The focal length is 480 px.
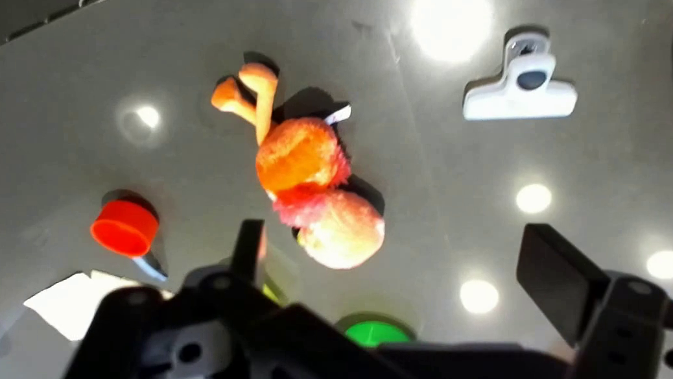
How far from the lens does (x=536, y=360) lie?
3.77 inches

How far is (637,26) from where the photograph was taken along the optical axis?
0.38 m

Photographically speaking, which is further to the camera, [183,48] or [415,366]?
[183,48]

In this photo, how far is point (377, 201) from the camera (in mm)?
509

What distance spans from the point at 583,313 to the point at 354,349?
7.7cm

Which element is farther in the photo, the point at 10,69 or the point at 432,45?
the point at 10,69

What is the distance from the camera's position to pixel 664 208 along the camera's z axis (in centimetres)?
45.9

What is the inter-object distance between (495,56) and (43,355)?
83.8 cm

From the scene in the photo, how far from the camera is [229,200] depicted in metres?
0.54

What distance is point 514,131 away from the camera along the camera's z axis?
1.448 feet

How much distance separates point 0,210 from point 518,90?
2.078ft

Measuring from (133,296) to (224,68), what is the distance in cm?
37.8

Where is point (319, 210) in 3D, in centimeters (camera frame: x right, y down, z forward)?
(-1.6, 2.0, 44.1)

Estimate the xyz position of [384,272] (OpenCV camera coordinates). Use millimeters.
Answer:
(56, 98, 564)

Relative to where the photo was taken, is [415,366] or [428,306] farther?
[428,306]

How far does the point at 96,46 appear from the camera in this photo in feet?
1.50

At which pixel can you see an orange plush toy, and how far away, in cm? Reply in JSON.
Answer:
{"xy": [299, 157], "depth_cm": 42.0}

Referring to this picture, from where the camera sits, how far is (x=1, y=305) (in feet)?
2.36
